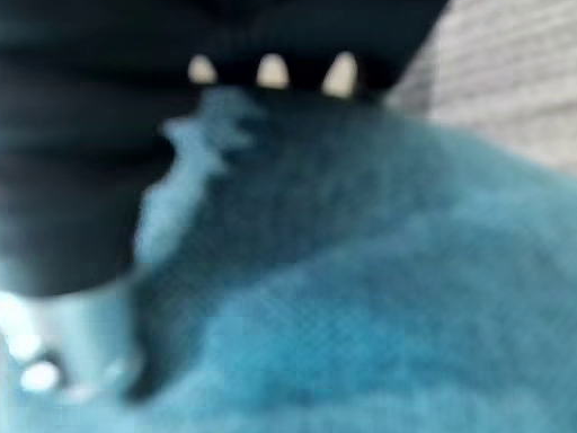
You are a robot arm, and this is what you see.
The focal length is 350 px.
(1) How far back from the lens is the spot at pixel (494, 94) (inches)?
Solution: 13.5 inches
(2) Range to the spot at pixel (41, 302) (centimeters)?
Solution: 6.8 centimeters
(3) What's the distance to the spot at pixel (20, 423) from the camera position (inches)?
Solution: 3.6 inches
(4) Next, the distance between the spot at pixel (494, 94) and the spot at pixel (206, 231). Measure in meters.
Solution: 0.344 meters
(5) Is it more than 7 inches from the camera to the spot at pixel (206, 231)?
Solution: no
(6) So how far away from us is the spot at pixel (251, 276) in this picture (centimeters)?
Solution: 9.7 centimeters
